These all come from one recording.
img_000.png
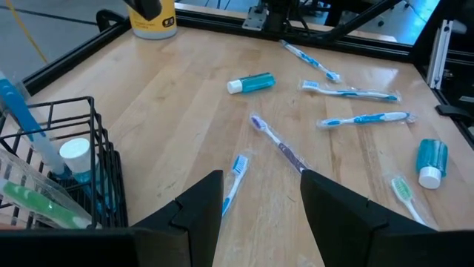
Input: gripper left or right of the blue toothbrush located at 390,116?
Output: Left
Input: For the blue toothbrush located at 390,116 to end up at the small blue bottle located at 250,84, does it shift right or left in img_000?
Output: Left
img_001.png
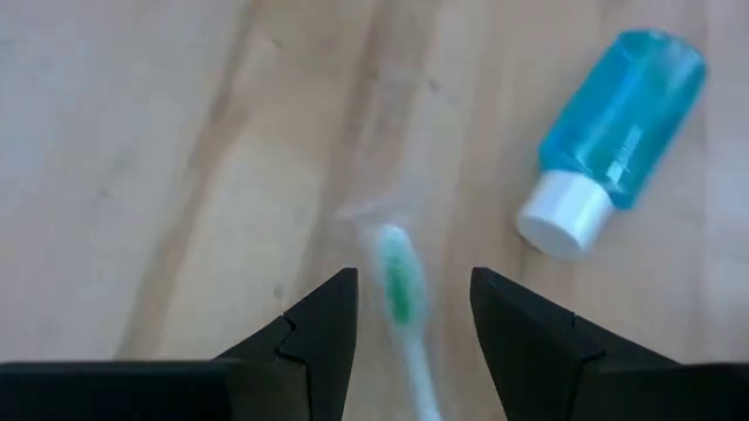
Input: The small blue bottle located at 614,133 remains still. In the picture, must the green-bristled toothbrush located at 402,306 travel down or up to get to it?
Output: Up
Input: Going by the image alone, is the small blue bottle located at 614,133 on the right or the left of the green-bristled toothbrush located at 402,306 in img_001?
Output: Right
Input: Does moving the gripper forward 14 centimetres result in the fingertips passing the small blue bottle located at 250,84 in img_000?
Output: No
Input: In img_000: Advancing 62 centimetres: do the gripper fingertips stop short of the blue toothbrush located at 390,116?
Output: No
